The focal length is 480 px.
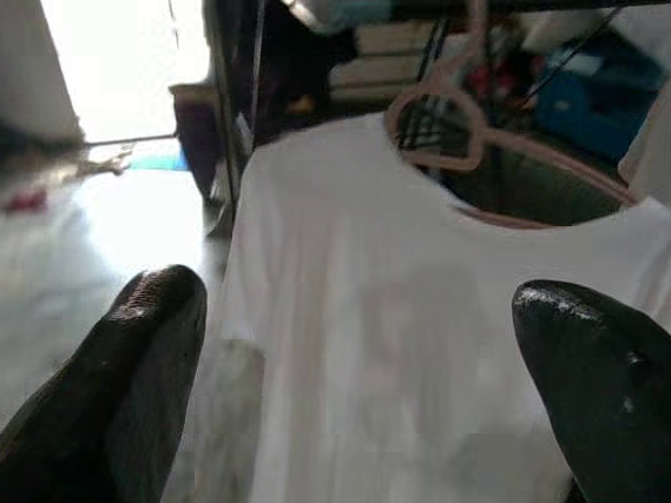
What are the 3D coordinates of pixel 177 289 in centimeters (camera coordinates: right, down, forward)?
(-2.9, 0.7, 8.7)

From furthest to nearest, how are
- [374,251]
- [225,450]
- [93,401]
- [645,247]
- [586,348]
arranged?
[225,450], [374,251], [645,247], [586,348], [93,401]

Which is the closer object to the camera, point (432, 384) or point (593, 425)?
point (593, 425)

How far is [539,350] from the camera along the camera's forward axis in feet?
0.318

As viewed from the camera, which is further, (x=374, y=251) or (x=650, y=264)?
(x=374, y=251)

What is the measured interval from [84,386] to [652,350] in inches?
3.16

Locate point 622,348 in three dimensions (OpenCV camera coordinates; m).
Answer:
(0.044, 0.015, 0.073)

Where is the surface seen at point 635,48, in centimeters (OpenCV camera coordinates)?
(64.6, -43.7, 104.6)

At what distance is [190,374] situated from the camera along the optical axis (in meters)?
0.093

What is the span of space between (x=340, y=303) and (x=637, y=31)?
91.6 cm

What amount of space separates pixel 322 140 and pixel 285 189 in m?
0.067

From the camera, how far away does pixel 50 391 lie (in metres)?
0.062

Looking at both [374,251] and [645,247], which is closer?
[645,247]

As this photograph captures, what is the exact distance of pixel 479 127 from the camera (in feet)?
1.281

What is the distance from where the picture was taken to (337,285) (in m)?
0.512

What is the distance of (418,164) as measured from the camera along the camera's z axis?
1.492 feet

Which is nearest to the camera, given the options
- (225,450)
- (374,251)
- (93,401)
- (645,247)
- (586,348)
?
(93,401)

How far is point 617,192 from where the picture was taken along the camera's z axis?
38.2cm

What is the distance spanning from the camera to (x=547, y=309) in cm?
9.4

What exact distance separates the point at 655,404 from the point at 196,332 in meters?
0.077

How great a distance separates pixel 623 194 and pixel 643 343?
365 millimetres

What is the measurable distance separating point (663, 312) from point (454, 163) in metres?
0.208

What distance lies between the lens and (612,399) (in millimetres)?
74
